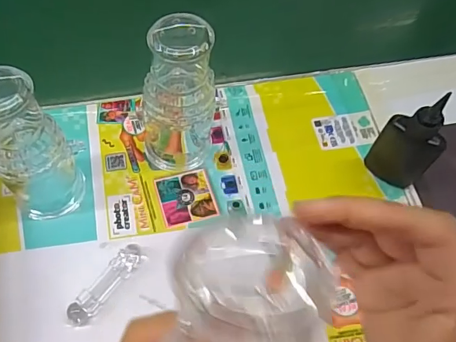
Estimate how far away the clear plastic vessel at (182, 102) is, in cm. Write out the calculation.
Edges: (178, 13), (178, 172)
Actual span ≈ 16.0 cm
Apparent span = 172 - 13 = 159 px
Focal length ≈ 430 px
Distance from the camera = focal length × actual span / apparent span = 430 × 16.0 / 159 = 43.3 cm
